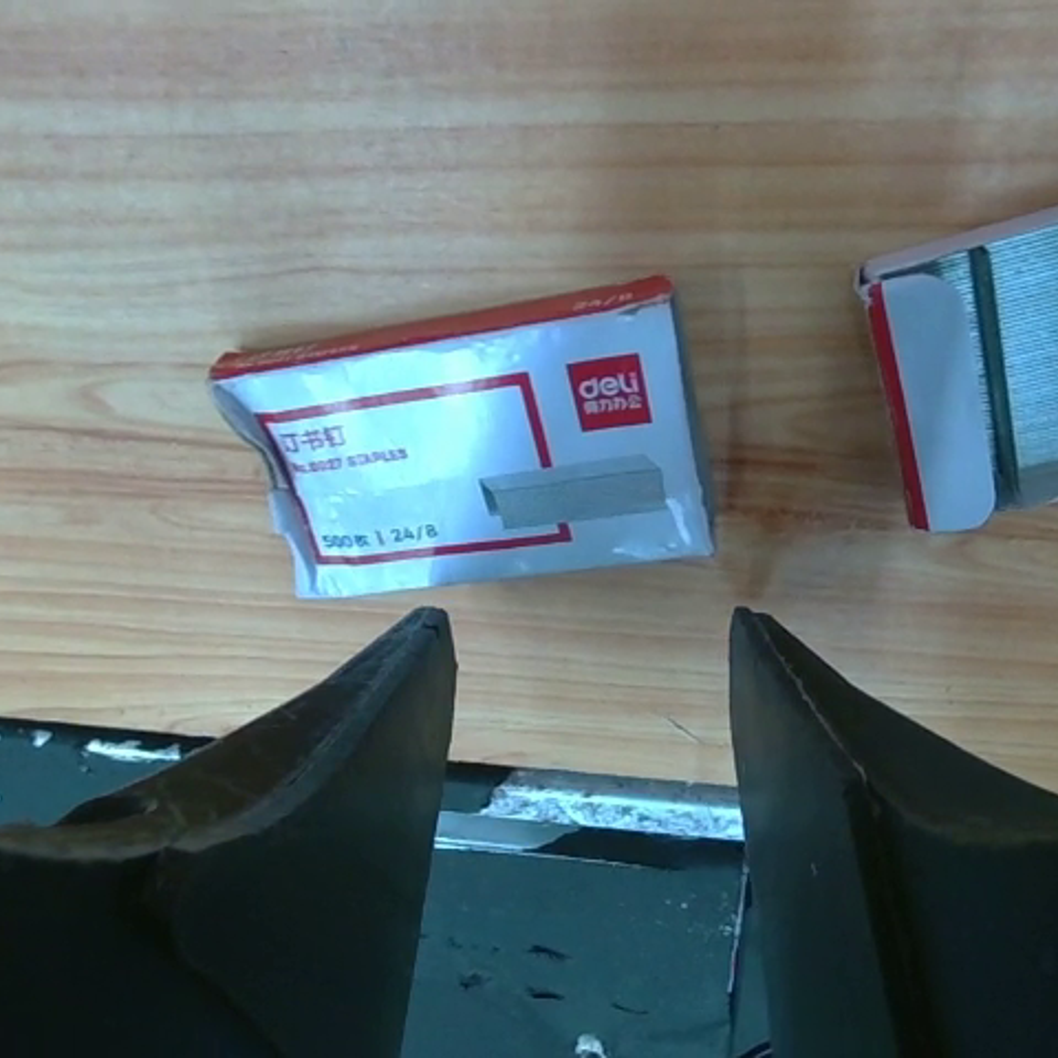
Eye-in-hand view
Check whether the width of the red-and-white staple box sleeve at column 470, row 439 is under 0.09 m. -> yes
